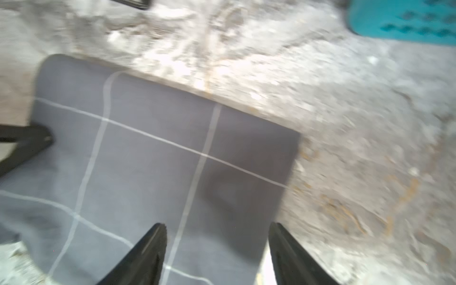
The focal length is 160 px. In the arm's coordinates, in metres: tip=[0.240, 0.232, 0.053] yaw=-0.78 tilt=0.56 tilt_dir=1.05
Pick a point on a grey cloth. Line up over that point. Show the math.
Grey cloth: at (154, 155)
Spot straight below the gripper: (230, 209)
Error right in the image ≈ -0.066 m
Error up in the image ≈ 0.042 m
Image right, in the arm's axes = (cos(yaw), sin(yaw)) = (cos(-0.78), sin(-0.78)) = (0.711, -0.703)
Image up, in the arm's axes = (-sin(yaw), cos(yaw)) = (0.703, 0.711)
Move = error right × image right + error up × image up = -0.066 × (0.711, -0.703) + 0.042 × (0.703, 0.711) = (-0.017, 0.076) m
Goal = tip + move = (0.240, 0.232) + (-0.017, 0.076) = (0.223, 0.308) m
Length of the move = √((-0.017)² + 0.076²) = 0.078 m
Already lined up (within 0.02 m)? 0.078 ≥ 0.02, so no
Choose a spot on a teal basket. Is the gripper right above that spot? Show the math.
Teal basket: at (407, 20)
Spot straight below the gripper: (230, 209)
Error right in the image ≈ 0.120 m
Error up in the image ≈ 0.126 m
Image right, in the arm's axes = (cos(yaw), sin(yaw)) = (cos(-0.78), sin(-0.78)) = (0.711, -0.703)
Image up, in the arm's axes = (-sin(yaw), cos(yaw)) = (0.703, 0.711)
Move = error right × image right + error up × image up = 0.120 × (0.711, -0.703) + 0.126 × (0.703, 0.711) = (0.174, 0.005) m
Goal = tip + move = (0.240, 0.232) + (0.174, 0.005) = (0.414, 0.237) m
Length of the move = √(0.174² + 0.005²) = 0.174 m
Lined up (within 0.02 m)? 0.174 ≥ 0.02, so no
